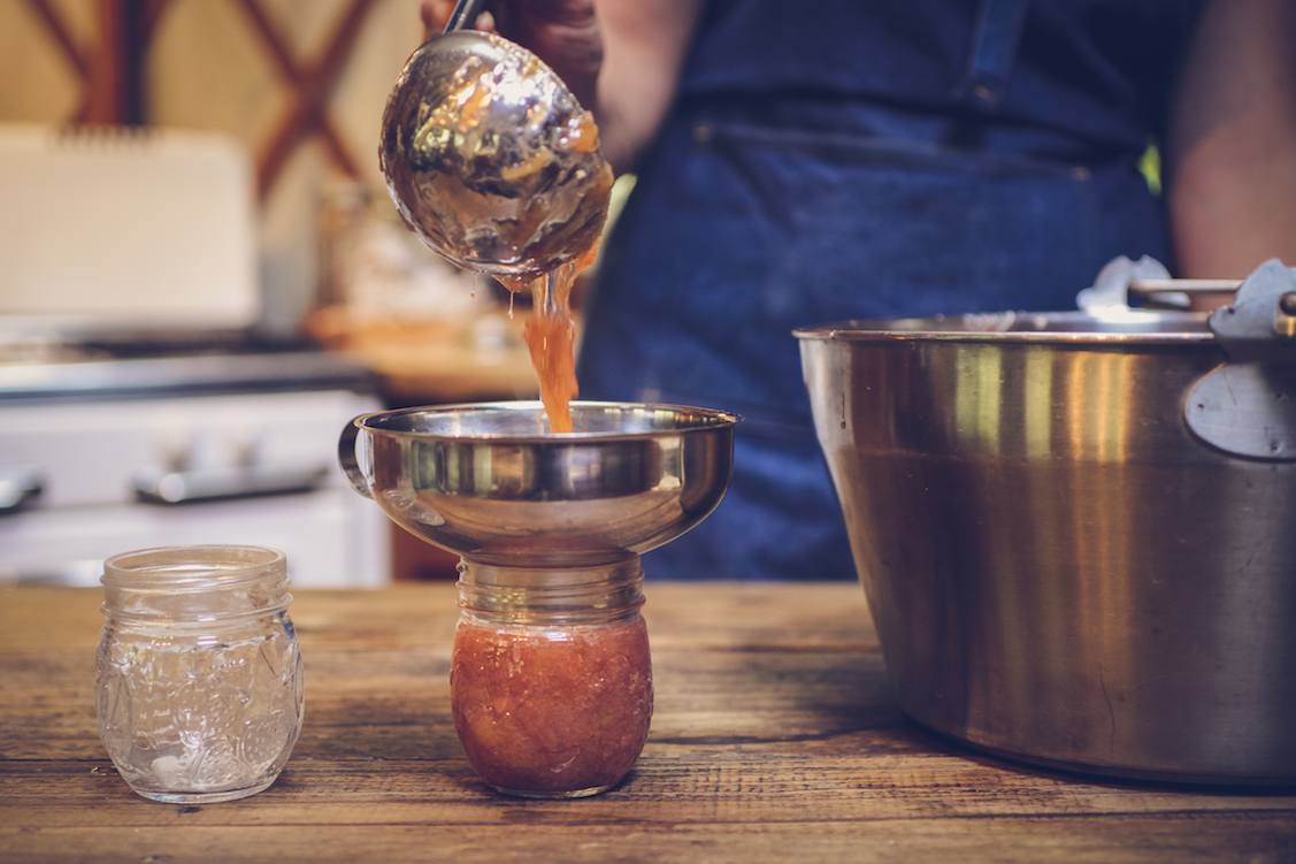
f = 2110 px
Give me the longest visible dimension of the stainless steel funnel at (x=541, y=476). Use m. 0.137
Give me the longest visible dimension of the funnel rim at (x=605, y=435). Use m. 0.144
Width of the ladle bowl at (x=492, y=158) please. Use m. 0.094
